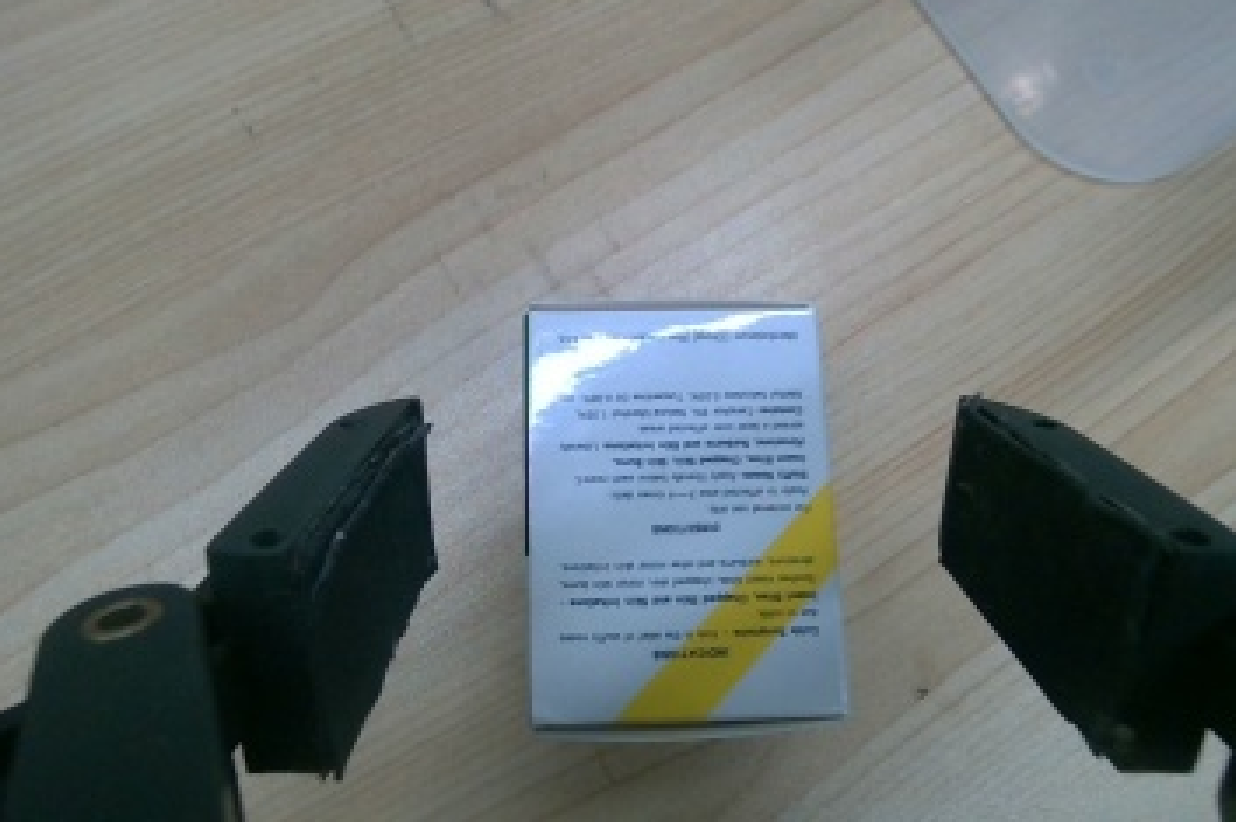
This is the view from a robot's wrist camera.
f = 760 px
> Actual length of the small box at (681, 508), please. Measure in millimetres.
62 millimetres.
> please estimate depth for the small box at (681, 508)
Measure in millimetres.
110 millimetres.
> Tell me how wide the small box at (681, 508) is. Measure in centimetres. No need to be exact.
4 centimetres.
